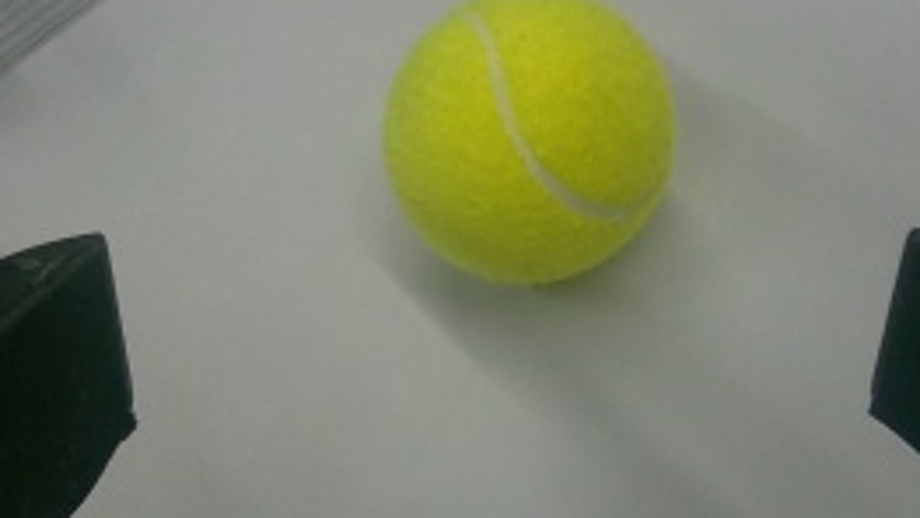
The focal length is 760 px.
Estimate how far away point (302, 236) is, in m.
0.222
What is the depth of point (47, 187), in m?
0.263
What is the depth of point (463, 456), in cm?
17.7
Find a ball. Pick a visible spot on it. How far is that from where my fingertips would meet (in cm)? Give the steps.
Where the fingertips would meet: at (506, 331), depth ~ 11.2 cm
Ball: at (533, 106), depth ~ 14.5 cm
Ahead = object depth - fingertip depth = 14.5 - 11.2 = 3.3 cm
Right of the fingertips ~ 0.8 cm
Down from the fingertips ~ -4.0 cm
Total distance = sqrt(ahead**2 + right**2 + down**2) = sqrt(3.3**2 + 0.8**2 + (-4.0)**2) = 5.2 cm
